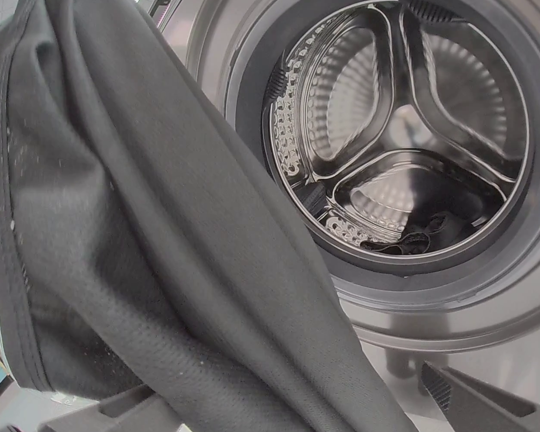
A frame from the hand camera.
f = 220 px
Range to the point at column 433, row 70 in millimeters? No need to be exact.
292 mm

the point at column 435, row 253 vs the point at column 509, row 288, which is further away
the point at column 435, row 253

How much distance separates the camera from the point at column 354, row 261 in millimeters? No need to be exact.
282 mm

camera to the point at column 314, row 170 distance pls
Report lengths in millimeters. No need to be exact.
547 mm

